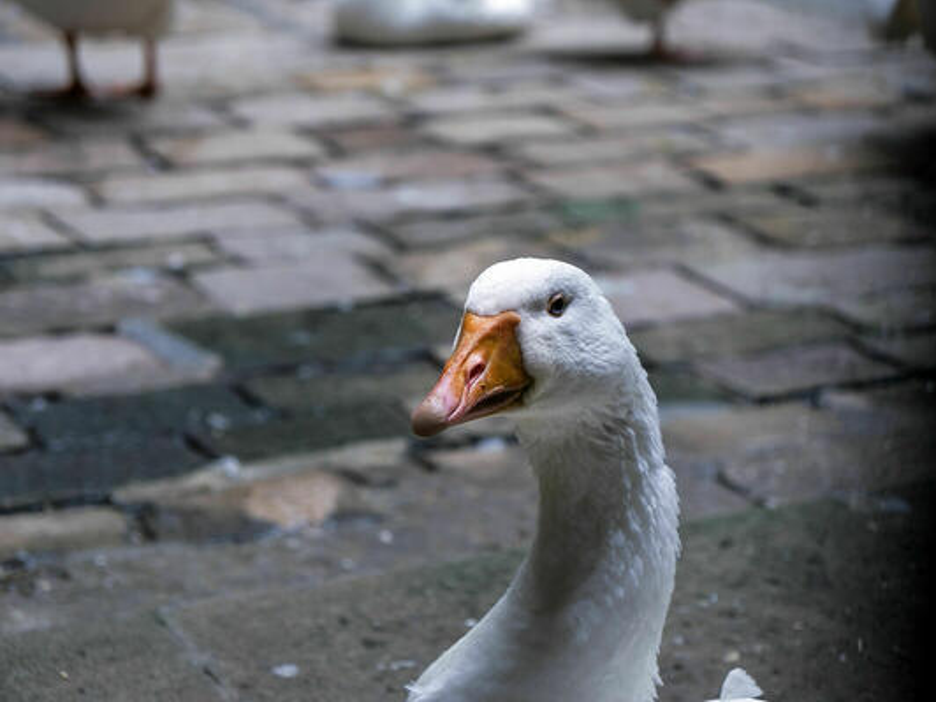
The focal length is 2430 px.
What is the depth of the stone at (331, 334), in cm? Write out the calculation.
Endpoints: (181, 336), (458, 308)
Physical span ≈ 26.2 cm
Apparent span = √((458 − 181)² + (336 − 308)²) = 278 px
Distance = focal length × physical span ÷ apparent span = 2430 × 26.2 ÷ 278 = 229.0 cm
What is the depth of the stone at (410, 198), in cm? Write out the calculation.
Endpoints: (303, 209), (524, 192)
Physical span ≈ 25.3 cm
Apparent span = √((524 − 303)² + (209 − 192)²) = 222 px
Distance = focal length × physical span ÷ apparent span = 2430 × 25.3 ÷ 222 = 276.9 cm
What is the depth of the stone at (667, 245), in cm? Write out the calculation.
Endpoints: (564, 247), (745, 236)
Physical span ≈ 19.6 cm
Apparent span = √((745 − 564)² + (247 − 236)²) = 181 px
Distance = focal length × physical span ÷ apparent span = 2430 × 19.6 ÷ 181 = 263.1 cm
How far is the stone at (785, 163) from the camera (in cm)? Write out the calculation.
Endpoints: (697, 172), (873, 154)
Physical span ≈ 21.6 cm
Apparent span = √((873 − 697)² + (172 − 154)²) = 177 px
Distance = focal length × physical span ÷ apparent span = 2430 × 21.6 ÷ 177 = 296.5 cm
